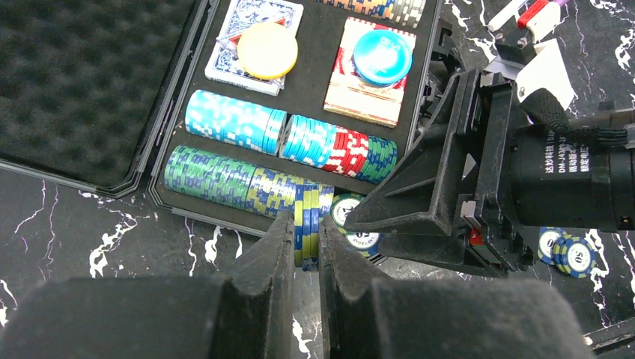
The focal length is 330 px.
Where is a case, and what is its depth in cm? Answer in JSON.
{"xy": [91, 52], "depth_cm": 25.9}
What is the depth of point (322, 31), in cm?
29.7
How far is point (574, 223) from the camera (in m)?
0.157
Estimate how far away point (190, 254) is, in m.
0.309
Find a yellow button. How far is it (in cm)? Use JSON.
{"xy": [267, 44], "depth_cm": 26.8}
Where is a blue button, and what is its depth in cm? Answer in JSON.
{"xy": [382, 51], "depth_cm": 27.0}
